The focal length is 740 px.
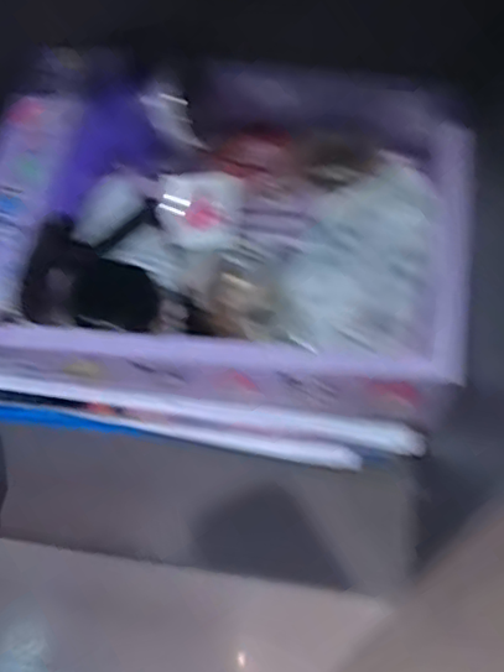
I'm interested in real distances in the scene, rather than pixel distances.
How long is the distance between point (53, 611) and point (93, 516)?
0.95m

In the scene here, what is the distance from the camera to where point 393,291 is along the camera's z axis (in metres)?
0.45

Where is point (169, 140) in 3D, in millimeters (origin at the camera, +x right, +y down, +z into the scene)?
(-55, -128, 485)

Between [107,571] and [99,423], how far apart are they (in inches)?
36.26

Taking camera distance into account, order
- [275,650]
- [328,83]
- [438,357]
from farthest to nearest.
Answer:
[275,650], [328,83], [438,357]

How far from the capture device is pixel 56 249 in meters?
0.46

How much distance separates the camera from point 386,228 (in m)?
0.46

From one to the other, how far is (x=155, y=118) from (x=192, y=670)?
1.10 metres

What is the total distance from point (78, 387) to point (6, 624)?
995 mm

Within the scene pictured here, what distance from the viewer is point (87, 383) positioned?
1.599ft

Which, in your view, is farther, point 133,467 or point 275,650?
point 275,650

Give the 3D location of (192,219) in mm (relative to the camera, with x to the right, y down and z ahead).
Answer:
(-40, -77, 492)

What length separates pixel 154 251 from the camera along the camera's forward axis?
0.49m

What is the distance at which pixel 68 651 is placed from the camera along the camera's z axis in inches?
51.40

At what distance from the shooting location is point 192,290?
477 millimetres

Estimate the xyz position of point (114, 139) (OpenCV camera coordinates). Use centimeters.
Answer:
(-9.0, -12.9, 48.3)

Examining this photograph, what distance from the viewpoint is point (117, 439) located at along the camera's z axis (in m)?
0.50

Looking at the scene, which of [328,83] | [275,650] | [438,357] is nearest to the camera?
[438,357]

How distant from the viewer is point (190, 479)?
1.581 feet

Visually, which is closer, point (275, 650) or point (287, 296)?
point (287, 296)

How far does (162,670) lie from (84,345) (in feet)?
3.50

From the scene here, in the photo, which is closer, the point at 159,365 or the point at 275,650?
the point at 159,365

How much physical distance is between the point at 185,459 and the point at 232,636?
0.93 meters
